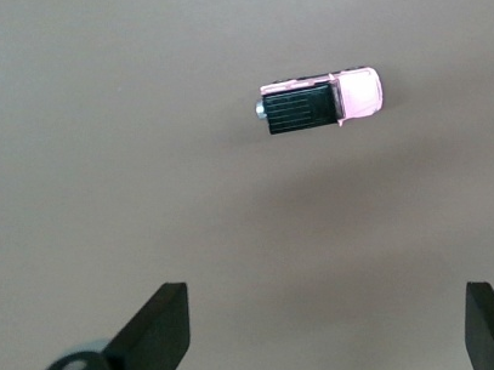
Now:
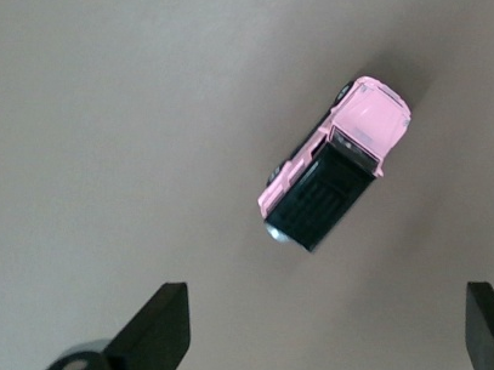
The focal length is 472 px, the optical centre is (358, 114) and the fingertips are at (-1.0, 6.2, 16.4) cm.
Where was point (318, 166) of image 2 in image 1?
[314, 91]
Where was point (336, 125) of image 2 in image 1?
[339, 80]
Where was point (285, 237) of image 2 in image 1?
[265, 115]
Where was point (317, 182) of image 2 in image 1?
[307, 98]
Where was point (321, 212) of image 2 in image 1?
[295, 116]
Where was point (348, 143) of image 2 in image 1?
[338, 94]
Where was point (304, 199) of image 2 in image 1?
[292, 102]
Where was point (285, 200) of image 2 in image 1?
[282, 95]
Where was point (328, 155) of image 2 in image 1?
[324, 90]
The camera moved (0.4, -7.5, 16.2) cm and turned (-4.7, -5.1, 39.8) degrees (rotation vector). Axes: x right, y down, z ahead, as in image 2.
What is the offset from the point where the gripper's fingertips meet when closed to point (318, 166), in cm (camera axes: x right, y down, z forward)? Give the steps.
In image 1: (314, 91)
Lens distortion: small
Corrected for the turn = (314, 91) rotated by (4.7, 5.1, -39.8) degrees = (335, 75)
Disparity in y = 75 - 166 = -91 px
Pixels from centre = 75 - 114 = -39 px
Depth = (focal length · move down - pixels from centre · move ahead) / disparity = (472 · (-7.5) - (-39) · 16.2) / (-91) = (-3540 - (-631.8)) / (-91) = -2908.2 / (-91) = 32.0 cm
Right of the camera = (x - centre x) · depth / focal length = (318 - 358) · 32.0 / 472 = -2.7 cm
Down from the camera = (y - centre y) · depth / focal length = (166 - 114) · 32.0 / 472 = 3.5 cm
From the fingertips = (right, down, depth) - fingertips = (-2.7, 3.5, 32.0) - (-1.0, 6.2, 16.4) = (-1.7, -2.7, 15.6) cm
Between the fingers? no
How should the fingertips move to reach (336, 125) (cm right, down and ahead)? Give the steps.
In image 1: (339, 80)
Lens distortion: small
Corrected for the turn = (339, 80) rotated by (4.7, 5.1, -39.8) degrees = (347, 50)
Disparity in y = 50 - 125 = -75 px
Pixels from centre = 50 - 114 = -64 px
Depth = (focal length · move down - pixels from centre · move ahead) / disparity = (472 · (-7.5) - (-64) · 16.2) / (-75) = (-3540 - (-1036.8)) / (-75) = -2503.2 / (-75) = 33.4 cm
Right of the camera = (x - centre x) · depth / focal length = (336 - 358) · 33.4 / 472 = -1.6 cm
Down from the camera = (y - centre y) · depth / focal length = (125 - 114) · 33.4 / 472 = 0.8 cm
From the fingertips = (right, down, depth) - fingertips = (-1.6, 0.8, 33.4) - (-1.0, 6.2, 16.4) = (-0.6, -5.4, 17.0) cm
Between the fingers? no
